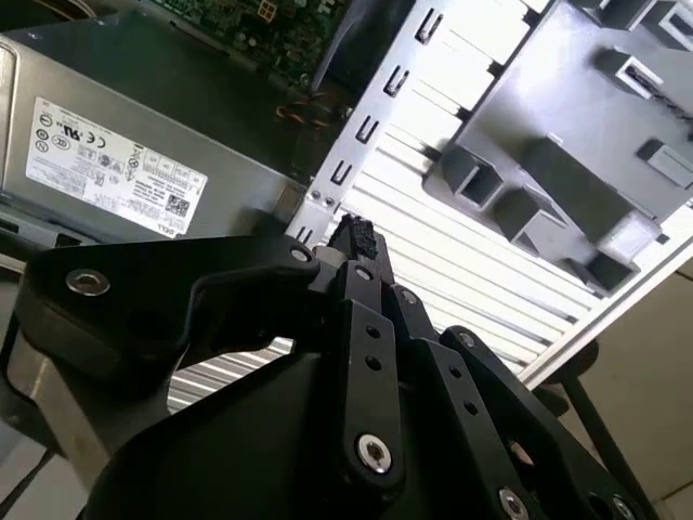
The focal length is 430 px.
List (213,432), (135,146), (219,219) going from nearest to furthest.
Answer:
(213,432)
(135,146)
(219,219)

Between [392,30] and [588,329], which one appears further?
[588,329]

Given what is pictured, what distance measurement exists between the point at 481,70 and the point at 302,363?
12.29 inches

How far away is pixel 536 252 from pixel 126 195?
0.320 meters

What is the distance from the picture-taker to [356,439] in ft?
0.207

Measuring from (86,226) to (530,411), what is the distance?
223 mm

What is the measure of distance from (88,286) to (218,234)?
0.158 meters

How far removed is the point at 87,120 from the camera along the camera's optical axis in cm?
19.1

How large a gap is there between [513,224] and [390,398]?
0.324 meters

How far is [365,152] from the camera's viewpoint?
184 millimetres

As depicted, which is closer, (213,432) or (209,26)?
(213,432)

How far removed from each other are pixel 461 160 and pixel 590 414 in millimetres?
1533

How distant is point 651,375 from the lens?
173.1 centimetres

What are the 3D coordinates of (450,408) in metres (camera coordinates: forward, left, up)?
(0.079, -0.020, -0.028)

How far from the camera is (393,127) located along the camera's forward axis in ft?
1.142

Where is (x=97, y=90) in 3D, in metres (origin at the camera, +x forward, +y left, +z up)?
(0.184, 0.107, 0.073)

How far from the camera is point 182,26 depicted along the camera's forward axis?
0.299 metres

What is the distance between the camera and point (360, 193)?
380mm

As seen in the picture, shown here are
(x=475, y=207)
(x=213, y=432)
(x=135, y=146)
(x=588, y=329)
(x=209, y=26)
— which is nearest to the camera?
(x=213, y=432)

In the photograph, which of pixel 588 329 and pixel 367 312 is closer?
pixel 367 312

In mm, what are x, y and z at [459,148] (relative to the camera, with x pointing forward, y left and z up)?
(353, -94, 91)

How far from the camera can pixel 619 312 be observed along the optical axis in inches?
18.40

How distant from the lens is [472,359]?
0.106 metres
